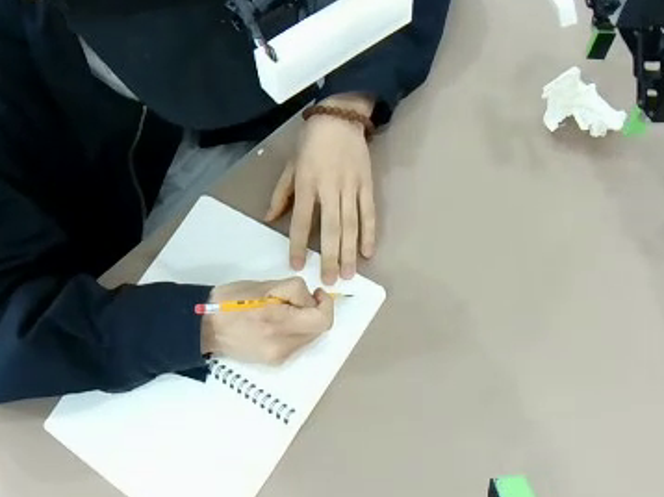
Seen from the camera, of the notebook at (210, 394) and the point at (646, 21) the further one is the notebook at (210, 394).
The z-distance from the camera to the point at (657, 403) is 53.2 centimetres.
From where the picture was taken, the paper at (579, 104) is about 62.6 centimetres away.
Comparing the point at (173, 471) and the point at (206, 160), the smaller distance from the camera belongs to the point at (173, 471).
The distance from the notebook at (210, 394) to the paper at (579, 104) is 44.8 centimetres.
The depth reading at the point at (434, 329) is 58.1 centimetres.
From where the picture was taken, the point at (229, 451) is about 55.4 centimetres away.
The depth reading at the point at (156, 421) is 57.2 centimetres.
